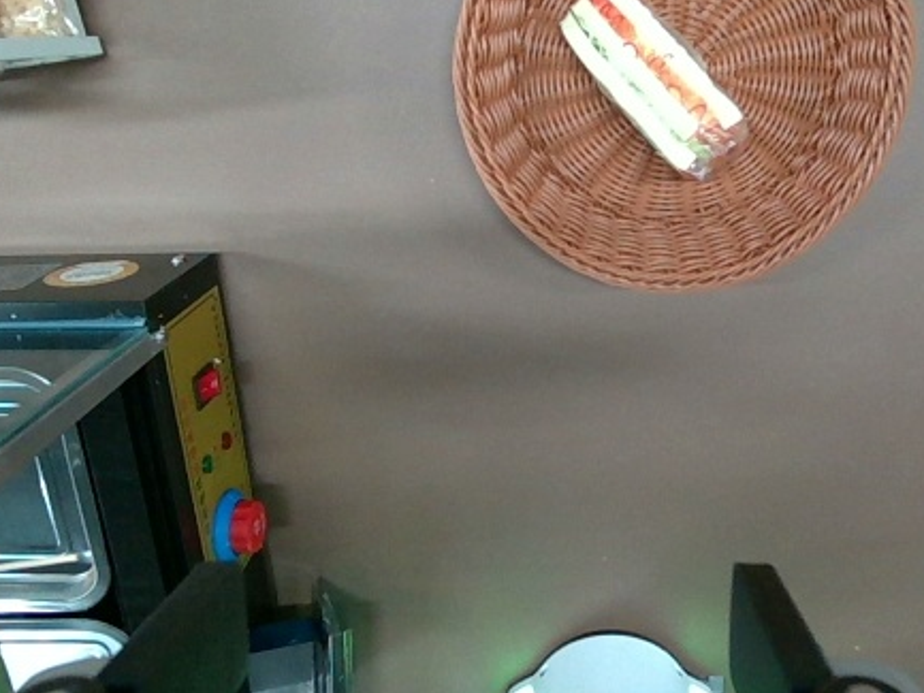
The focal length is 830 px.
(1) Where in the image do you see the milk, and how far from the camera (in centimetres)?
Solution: I don't see the milk anywhere in the frame.
